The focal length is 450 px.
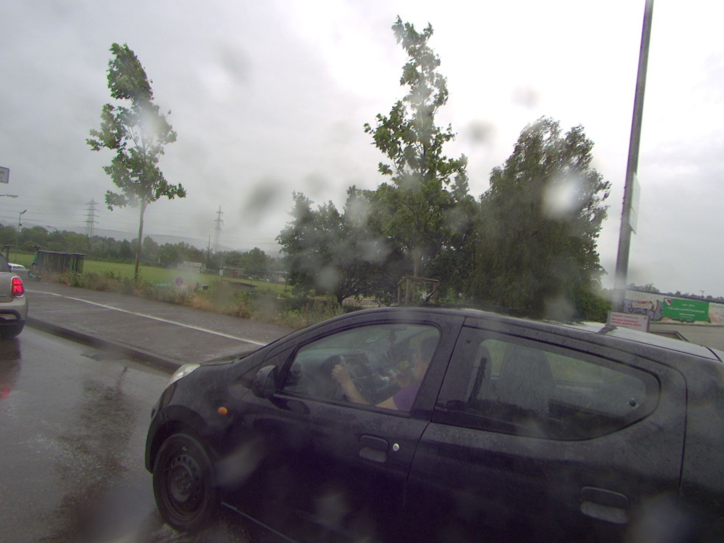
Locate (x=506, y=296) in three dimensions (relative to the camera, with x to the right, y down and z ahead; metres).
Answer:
(10.48, 1.75, 31.98)

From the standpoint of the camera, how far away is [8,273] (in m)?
6.72

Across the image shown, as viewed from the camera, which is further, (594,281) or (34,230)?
(594,281)

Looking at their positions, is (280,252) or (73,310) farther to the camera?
(280,252)

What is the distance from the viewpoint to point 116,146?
16.2 meters

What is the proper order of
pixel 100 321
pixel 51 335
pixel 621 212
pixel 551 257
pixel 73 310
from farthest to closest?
pixel 551 257 > pixel 73 310 > pixel 100 321 > pixel 51 335 > pixel 621 212

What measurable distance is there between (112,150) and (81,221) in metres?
5.43

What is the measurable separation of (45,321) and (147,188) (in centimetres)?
942

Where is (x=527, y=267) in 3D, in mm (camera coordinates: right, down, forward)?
(11777, -249, 31246)

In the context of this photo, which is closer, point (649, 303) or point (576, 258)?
point (576, 258)

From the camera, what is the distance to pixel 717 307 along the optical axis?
44.5 m

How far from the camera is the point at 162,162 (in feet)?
58.5

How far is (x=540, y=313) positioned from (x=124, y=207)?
96.1 ft

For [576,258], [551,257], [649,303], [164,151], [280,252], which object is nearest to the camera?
[164,151]

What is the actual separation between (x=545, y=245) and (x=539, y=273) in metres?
2.34

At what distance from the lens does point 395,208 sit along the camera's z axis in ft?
36.5

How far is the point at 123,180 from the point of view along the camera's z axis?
16662mm

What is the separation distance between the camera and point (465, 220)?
10.0m

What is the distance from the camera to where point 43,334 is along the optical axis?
7.87 metres

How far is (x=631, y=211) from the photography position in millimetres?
7133

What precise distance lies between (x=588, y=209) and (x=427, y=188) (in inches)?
970

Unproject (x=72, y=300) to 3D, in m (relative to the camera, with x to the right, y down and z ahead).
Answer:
(-7.50, 0.73, 11.88)

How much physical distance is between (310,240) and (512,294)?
19616mm
